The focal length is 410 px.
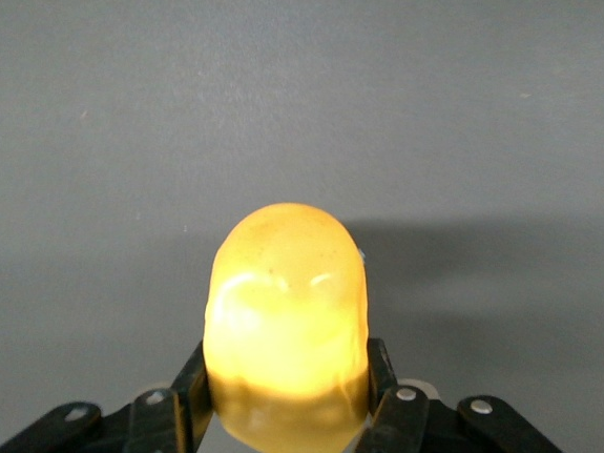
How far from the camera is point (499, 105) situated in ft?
0.701

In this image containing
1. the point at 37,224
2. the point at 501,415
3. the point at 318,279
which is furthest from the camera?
the point at 37,224

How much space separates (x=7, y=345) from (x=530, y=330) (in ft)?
1.019

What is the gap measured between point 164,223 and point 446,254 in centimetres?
16.1

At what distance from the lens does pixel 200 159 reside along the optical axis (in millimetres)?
229

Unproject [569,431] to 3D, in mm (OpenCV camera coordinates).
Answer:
(160, 122, 235)

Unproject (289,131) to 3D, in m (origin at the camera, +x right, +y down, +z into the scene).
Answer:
(-0.007, -0.052, 0.223)

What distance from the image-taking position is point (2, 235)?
243 mm

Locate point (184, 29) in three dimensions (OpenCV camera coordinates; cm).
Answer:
(-6.3, -10.6, 22.0)

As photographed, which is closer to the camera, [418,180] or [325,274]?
[325,274]

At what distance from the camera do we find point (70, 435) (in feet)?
0.331

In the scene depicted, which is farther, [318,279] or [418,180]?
[418,180]

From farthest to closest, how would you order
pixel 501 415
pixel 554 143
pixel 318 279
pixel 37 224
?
1. pixel 37 224
2. pixel 554 143
3. pixel 318 279
4. pixel 501 415

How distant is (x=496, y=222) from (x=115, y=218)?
216 millimetres

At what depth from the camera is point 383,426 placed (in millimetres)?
96

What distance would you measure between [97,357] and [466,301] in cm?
22.1

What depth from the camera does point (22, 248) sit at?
0.243m

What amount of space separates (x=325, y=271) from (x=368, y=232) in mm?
100

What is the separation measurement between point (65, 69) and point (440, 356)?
10.49 inches

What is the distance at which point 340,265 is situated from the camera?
0.447ft

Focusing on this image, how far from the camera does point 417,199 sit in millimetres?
223

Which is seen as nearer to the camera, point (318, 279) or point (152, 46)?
point (318, 279)

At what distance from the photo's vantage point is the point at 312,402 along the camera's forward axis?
13.3 cm
